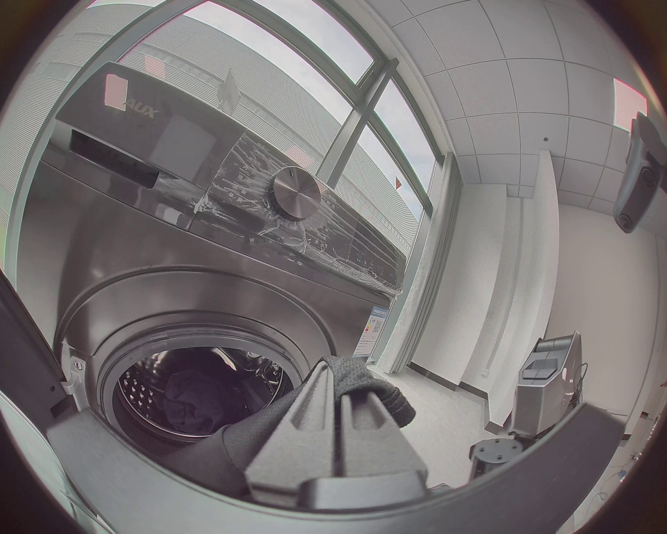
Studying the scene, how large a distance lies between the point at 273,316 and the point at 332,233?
13.2 centimetres

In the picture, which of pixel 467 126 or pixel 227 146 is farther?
pixel 467 126

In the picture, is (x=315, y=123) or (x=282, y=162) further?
(x=315, y=123)

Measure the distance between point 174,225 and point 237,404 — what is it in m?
0.466

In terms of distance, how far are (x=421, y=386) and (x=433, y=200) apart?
2195 mm

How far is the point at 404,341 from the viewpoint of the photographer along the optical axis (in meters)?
1.726

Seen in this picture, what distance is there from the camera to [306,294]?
23.3cm

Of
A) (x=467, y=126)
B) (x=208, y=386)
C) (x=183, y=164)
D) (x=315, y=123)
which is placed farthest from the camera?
(x=467, y=126)

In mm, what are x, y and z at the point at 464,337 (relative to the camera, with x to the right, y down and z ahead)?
(1562, 845, 1767)

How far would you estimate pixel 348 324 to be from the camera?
11.72 inches

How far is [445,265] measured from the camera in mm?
2166

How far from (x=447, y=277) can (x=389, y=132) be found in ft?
6.018

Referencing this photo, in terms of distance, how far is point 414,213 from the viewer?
76.35 inches

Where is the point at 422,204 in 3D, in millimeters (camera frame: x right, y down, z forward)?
(1093, -753, 1989)

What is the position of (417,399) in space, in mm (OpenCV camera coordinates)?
(770, 1212, 1320)

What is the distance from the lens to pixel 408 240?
6.386 ft

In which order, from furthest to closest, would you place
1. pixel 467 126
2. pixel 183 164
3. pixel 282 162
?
pixel 467 126
pixel 282 162
pixel 183 164

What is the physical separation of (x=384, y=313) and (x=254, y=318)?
262mm

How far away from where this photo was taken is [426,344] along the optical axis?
2037 mm

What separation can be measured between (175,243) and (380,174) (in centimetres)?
161.3

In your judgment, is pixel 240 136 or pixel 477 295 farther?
pixel 477 295

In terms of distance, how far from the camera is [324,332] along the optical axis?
0.271 meters

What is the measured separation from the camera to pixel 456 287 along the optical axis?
1.997 m
